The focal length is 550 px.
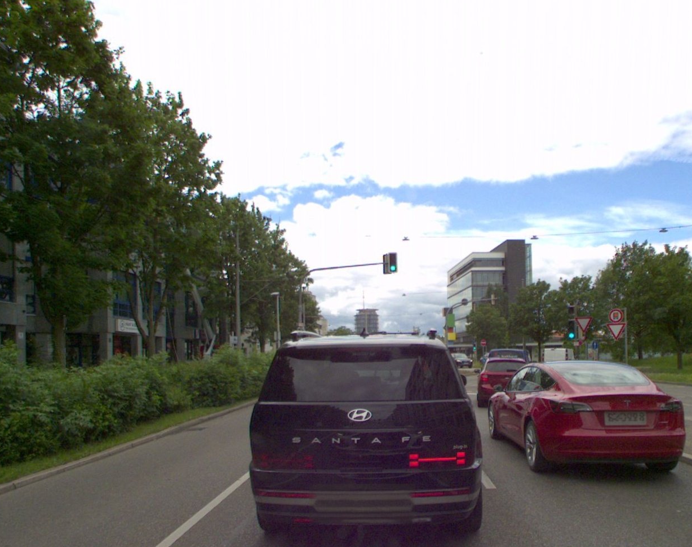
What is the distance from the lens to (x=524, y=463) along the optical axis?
7.08 m

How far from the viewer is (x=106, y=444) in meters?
10.2

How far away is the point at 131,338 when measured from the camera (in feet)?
114

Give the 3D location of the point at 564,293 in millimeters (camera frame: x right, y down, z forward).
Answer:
(22827, 2198, 55636)

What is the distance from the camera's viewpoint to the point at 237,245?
41.4m

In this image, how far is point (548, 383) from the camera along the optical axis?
682 cm

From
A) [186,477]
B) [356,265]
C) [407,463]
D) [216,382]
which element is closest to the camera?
[407,463]

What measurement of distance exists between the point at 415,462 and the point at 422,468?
0.08m

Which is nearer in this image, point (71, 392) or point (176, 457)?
point (176, 457)

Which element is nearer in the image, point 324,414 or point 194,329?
point 324,414

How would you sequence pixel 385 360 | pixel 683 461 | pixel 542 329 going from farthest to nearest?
pixel 542 329, pixel 683 461, pixel 385 360

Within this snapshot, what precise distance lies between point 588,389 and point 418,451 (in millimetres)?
3279

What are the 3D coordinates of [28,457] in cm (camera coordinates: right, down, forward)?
(-492, 286, 855)

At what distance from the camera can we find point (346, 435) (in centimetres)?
373

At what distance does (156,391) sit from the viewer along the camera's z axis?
1348 centimetres

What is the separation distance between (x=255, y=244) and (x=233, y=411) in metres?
29.9

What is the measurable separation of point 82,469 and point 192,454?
1593 mm

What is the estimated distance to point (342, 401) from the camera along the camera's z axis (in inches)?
150

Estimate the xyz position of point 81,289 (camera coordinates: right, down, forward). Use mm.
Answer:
(-8800, 658, 19127)

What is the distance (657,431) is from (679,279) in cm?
4375

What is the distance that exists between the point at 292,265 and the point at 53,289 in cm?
3632

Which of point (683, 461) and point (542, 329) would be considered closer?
point (683, 461)

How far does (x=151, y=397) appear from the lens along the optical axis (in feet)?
41.9
